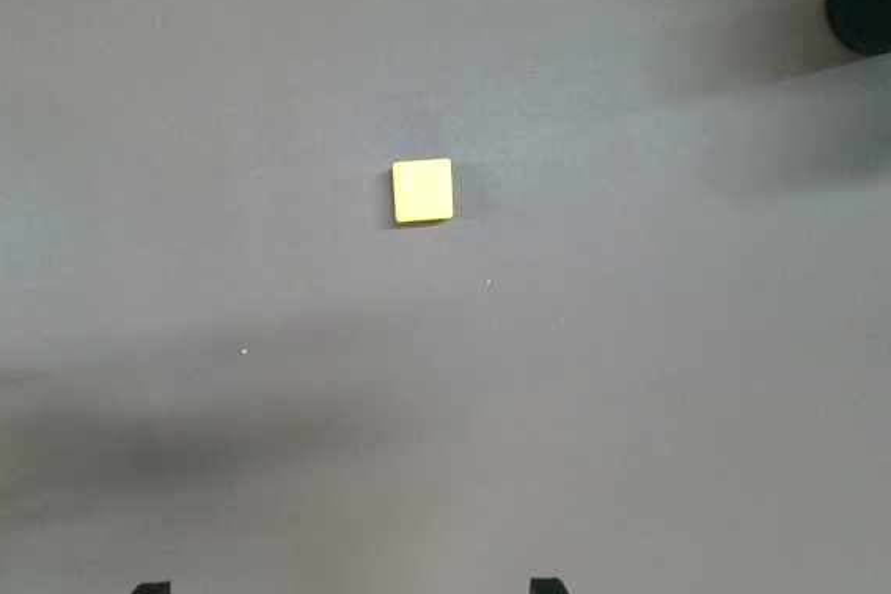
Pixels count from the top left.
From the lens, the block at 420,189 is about 511 mm away.
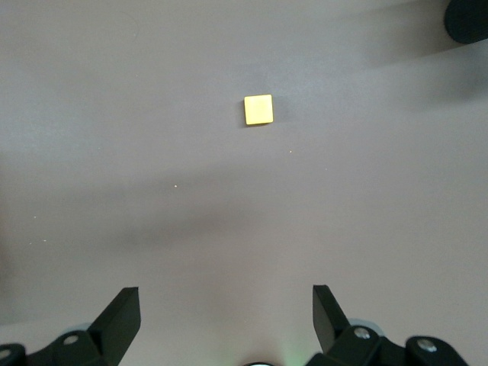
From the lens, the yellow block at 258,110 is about 531 mm away.
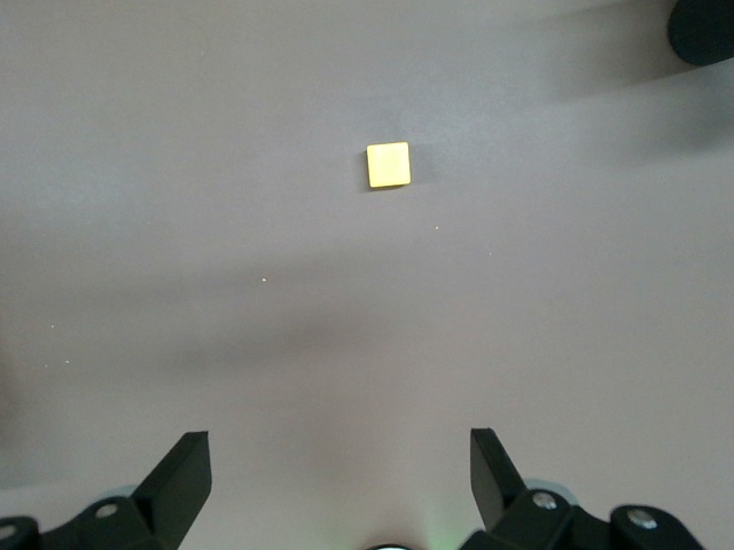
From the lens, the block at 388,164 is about 531 mm away.
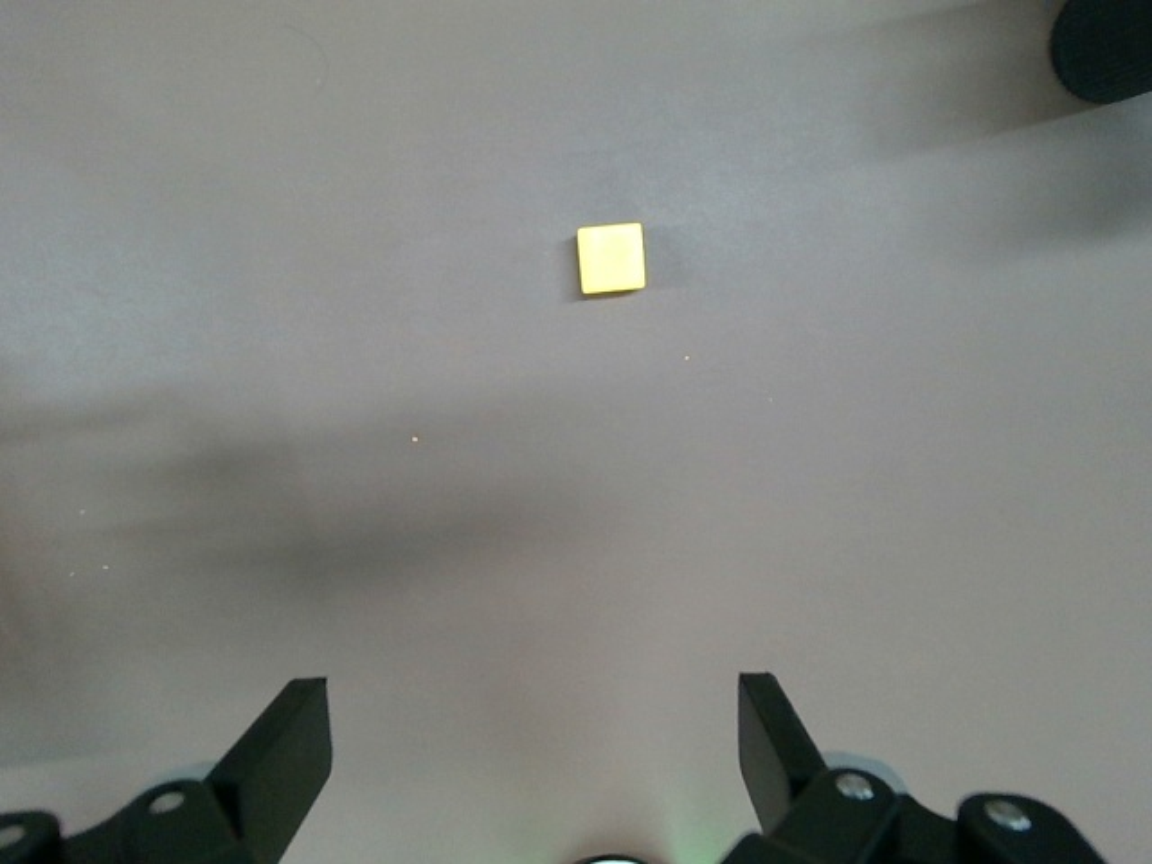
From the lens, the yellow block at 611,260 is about 531 mm away.
